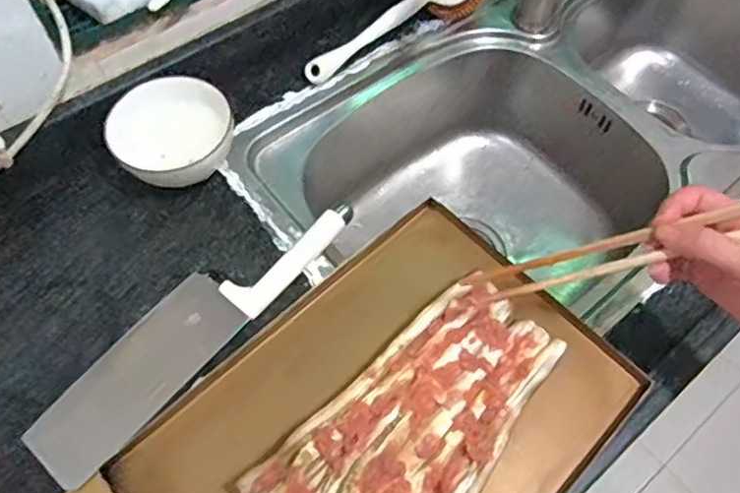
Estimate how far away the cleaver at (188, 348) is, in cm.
52.8
